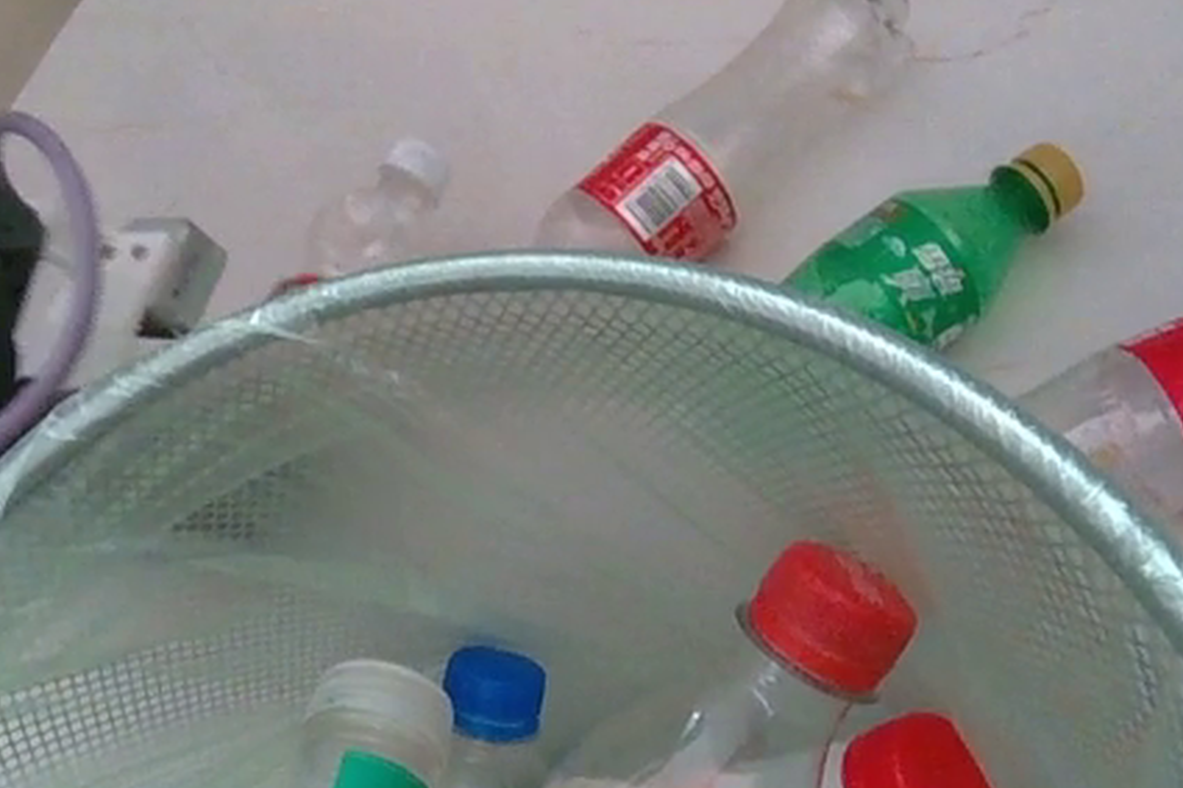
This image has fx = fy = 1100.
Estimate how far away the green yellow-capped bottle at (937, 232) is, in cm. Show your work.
True size ≈ 5.2 cm
Edges: (907, 192), (989, 301)
Size in the image = √((989 - 907)² + (301 - 192)²) = 136 px
Depth = focal length × true size / size in the image = 1100 × 5.2 / 136 = 42.1 cm
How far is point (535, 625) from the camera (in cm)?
31.6
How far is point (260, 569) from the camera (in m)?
0.271
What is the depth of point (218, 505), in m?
0.253
